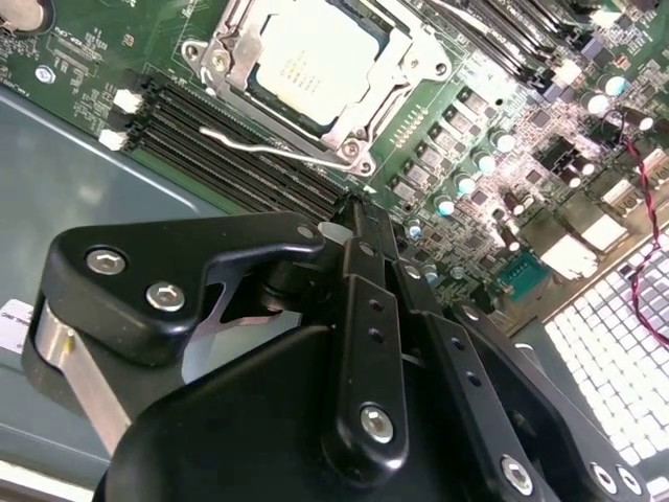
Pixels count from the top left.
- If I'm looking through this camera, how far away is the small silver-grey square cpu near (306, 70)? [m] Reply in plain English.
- 0.178 meters from the camera.
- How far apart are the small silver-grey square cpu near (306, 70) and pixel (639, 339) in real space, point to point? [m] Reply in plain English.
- It comes to 0.179 meters.
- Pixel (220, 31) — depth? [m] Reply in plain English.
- Looks like 0.172 meters.
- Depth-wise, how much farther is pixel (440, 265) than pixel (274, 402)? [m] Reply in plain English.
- 0.171 meters farther.
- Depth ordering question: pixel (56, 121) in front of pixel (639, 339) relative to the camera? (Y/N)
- N
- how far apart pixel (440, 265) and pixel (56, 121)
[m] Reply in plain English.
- Around 0.212 meters.
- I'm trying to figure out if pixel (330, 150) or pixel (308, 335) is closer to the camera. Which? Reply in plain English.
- Should be pixel (308, 335).
